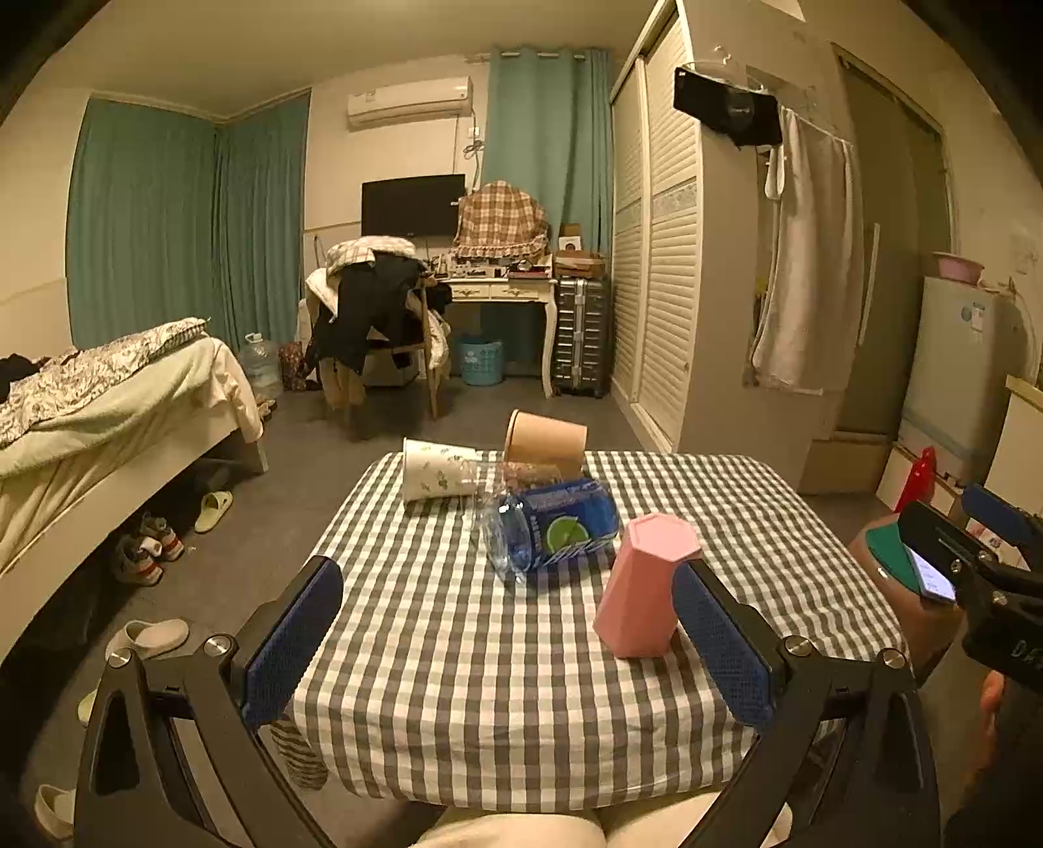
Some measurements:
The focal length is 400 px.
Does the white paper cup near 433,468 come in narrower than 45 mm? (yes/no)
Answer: no
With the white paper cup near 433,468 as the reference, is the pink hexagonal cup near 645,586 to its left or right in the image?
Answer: right
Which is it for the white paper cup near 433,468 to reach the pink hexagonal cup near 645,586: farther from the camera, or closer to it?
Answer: closer
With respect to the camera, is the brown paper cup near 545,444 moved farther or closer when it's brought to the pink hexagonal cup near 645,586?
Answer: closer
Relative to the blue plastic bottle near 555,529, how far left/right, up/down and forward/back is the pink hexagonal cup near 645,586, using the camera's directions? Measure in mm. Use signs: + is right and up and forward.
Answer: [47, -20, -93]
